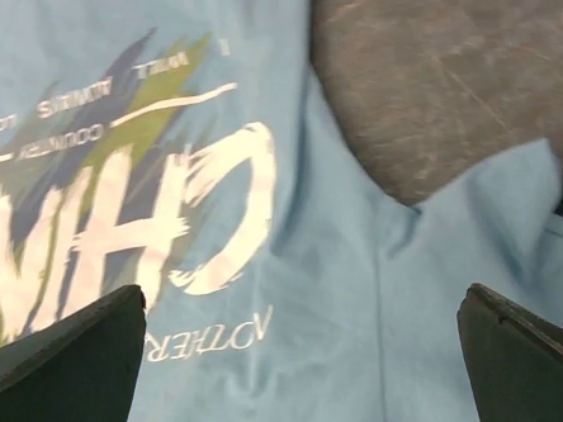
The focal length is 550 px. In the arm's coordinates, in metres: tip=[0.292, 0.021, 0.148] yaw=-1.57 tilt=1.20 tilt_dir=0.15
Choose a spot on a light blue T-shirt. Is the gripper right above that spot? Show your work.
Light blue T-shirt: pixel (94, 147)
Spot straight below the gripper: (400, 338)
Error right in the picture ≈ -0.203 m
Error up in the picture ≈ 0.135 m
Picture right, in the arm's axes = (cos(yaw), sin(yaw)) = (cos(-1.57), sin(-1.57)) = (0.001, -1.000)
Picture up, in the arm's axes = (-sin(yaw), cos(yaw)) = (1.000, 0.001)
Move = error right · picture right + error up · picture up = -0.203 · (0.001, -1.000) + 0.135 · (1.000, 0.001) = (0.135, 0.203) m
New position = tip + move = (0.292, 0.021) + (0.135, 0.203) = (0.427, 0.224) m
Length of the move = √(0.135² + 0.203²) = 0.244 m
Lined up (within 0.02 m)? 0.244 ≥ 0.02, so no
